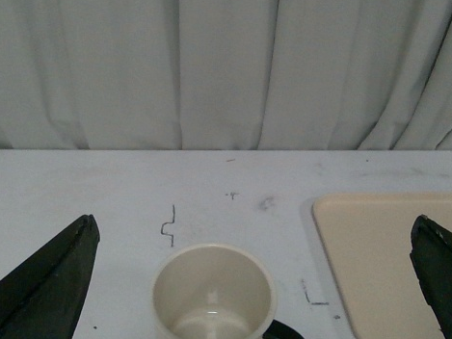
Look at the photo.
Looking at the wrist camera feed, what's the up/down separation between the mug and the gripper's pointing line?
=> Down: 227 mm.
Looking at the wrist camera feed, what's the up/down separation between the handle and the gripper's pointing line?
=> Down: 186 mm.
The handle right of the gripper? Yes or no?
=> Yes.
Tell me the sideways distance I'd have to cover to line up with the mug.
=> Left: 7 mm.
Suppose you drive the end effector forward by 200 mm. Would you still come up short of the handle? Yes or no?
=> No.
